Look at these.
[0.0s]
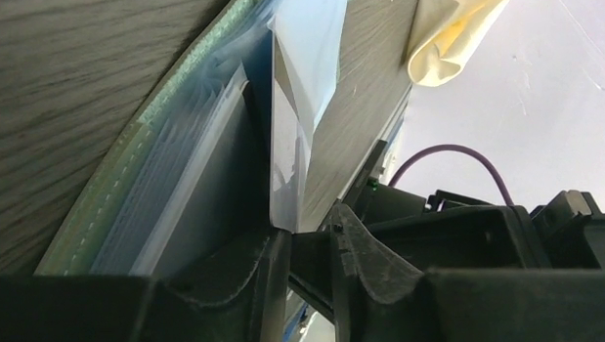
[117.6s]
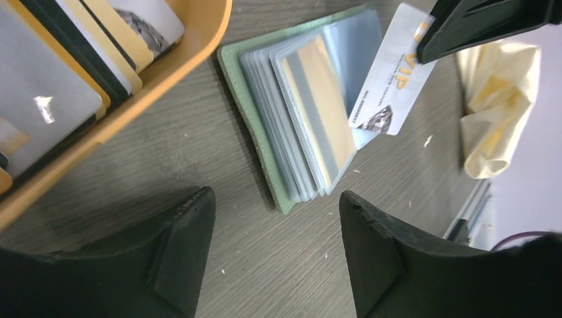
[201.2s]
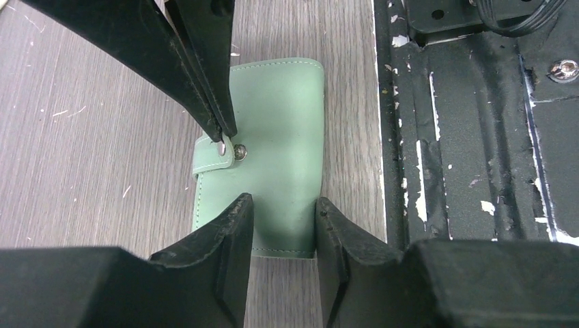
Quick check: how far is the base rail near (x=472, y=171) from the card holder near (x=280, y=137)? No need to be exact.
Approximately 10 cm

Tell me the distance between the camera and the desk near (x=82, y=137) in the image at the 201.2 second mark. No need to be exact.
Approximately 24 cm

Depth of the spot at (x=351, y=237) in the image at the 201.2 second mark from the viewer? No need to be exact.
Approximately 9 cm

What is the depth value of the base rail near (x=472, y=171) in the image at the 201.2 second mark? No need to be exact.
Approximately 14 cm

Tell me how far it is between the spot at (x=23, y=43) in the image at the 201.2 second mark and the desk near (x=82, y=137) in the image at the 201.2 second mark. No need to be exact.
Approximately 16 cm

